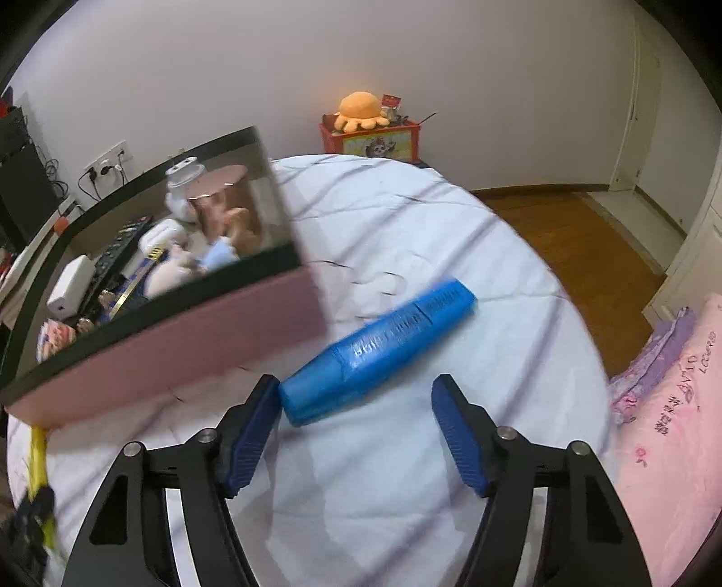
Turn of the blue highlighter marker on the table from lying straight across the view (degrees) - 34°
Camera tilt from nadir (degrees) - 40°
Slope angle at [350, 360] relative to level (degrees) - 4°
